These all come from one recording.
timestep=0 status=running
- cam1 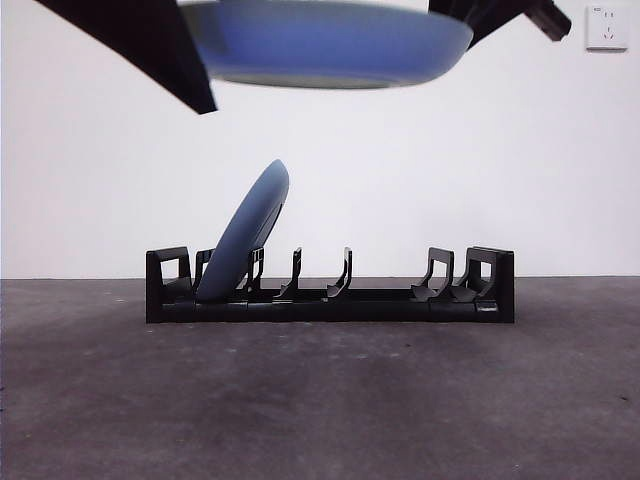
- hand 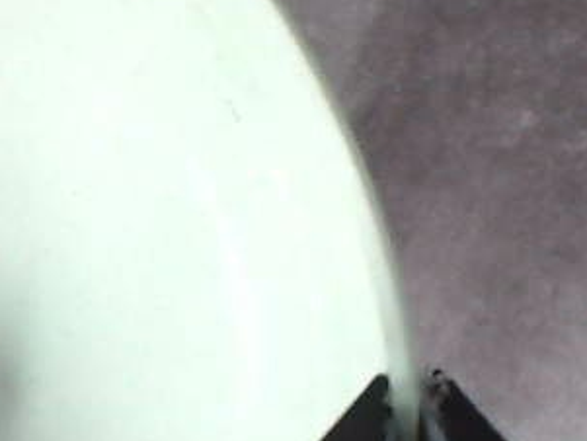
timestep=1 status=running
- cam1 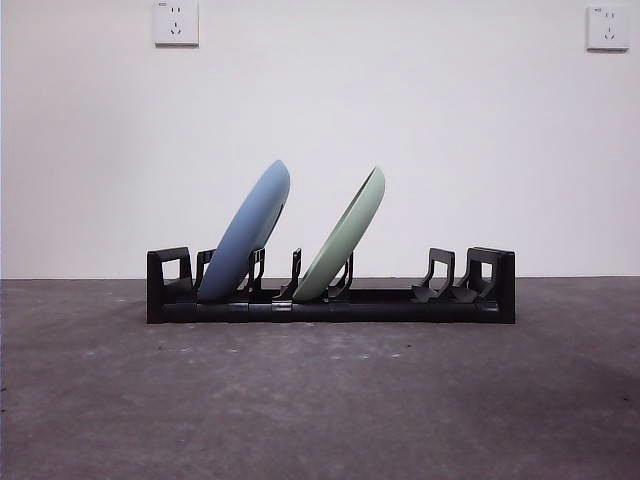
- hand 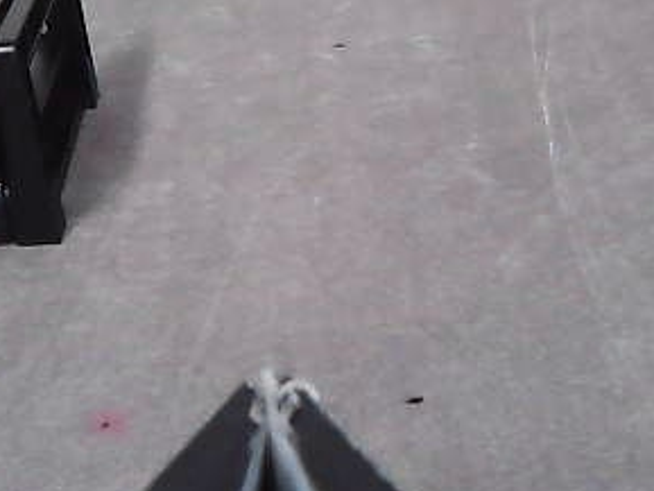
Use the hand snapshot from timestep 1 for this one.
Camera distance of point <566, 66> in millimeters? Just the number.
462
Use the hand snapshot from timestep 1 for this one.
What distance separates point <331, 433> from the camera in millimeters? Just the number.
113
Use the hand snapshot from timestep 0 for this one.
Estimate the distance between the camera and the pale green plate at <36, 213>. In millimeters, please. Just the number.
182
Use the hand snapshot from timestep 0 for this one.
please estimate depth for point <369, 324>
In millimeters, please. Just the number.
142
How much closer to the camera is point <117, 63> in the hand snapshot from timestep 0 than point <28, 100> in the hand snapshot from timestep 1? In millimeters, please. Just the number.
177
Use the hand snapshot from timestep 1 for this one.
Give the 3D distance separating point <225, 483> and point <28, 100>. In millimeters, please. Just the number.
265
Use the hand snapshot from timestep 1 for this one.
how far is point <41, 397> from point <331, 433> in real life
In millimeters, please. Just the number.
209
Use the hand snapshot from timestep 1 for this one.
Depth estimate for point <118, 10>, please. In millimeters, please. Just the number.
545
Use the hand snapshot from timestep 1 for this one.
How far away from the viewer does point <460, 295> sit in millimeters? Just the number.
335
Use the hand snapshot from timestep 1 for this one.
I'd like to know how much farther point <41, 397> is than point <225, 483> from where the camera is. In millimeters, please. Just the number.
203
